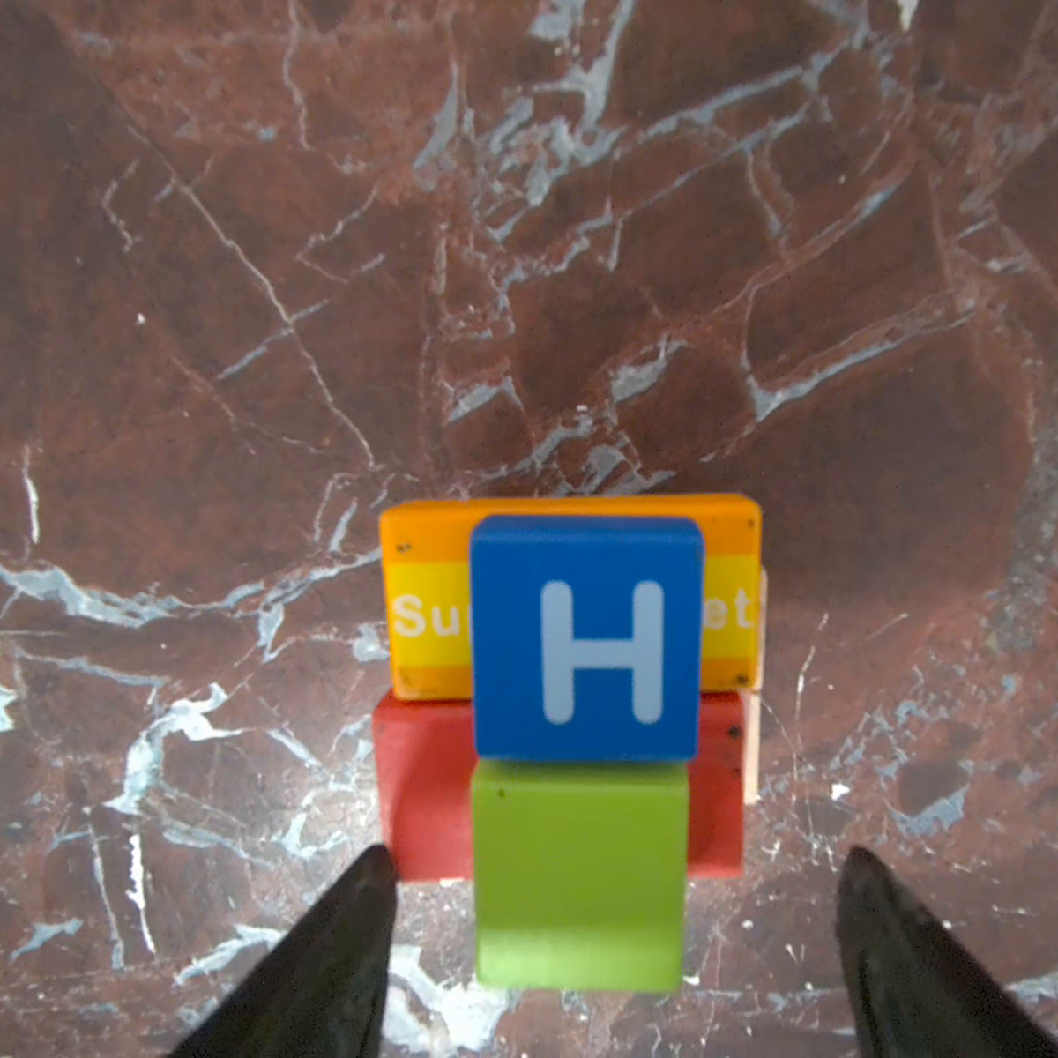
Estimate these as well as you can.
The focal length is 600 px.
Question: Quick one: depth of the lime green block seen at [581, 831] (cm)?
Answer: approximately 8.1 centimetres

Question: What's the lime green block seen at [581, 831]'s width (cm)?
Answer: approximately 2.9 centimetres

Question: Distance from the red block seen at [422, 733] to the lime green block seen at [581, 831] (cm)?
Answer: approximately 3.1 centimetres

